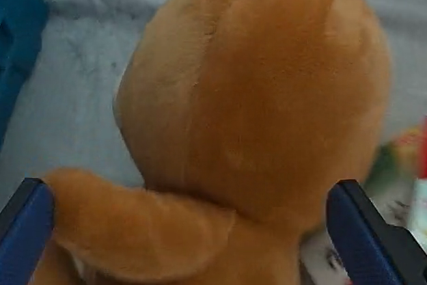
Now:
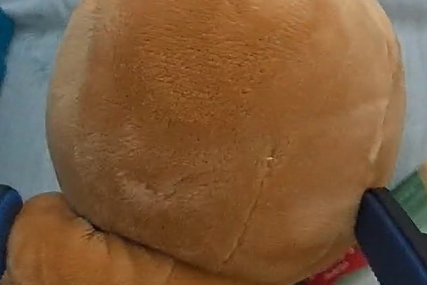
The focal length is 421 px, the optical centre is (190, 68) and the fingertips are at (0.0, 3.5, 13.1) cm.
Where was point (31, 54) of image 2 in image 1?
[63, 36]
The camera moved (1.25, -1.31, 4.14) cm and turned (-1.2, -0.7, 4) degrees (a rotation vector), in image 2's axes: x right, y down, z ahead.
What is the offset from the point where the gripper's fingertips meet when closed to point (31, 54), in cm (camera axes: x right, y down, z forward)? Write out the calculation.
In image 1: (63, 36)
Lens distortion: too large to triangulate
Depth by eye: about 24.3 cm
Right of the camera: about -9.7 cm
Down from the camera: about -0.9 cm
Offset = (right, down, depth) - fingertips = (-9.7, -0.9, 24.3) - (0.0, 3.5, 13.1) = (-9.7, -4.4, 11.2) cm
Between the fingers? no
